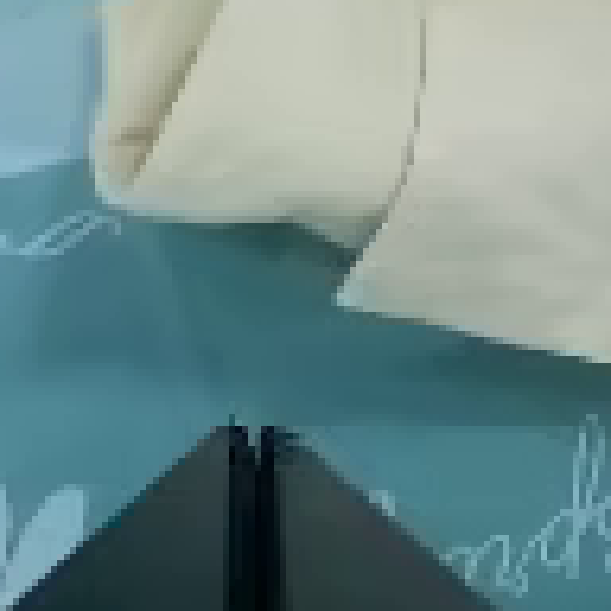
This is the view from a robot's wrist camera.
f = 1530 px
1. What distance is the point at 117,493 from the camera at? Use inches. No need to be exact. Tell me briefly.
16 in, roughly.
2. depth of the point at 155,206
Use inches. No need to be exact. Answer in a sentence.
The point at 155,206 sits about 16 in away.
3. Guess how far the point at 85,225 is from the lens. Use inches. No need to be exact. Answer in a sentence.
I'd say 16 in.
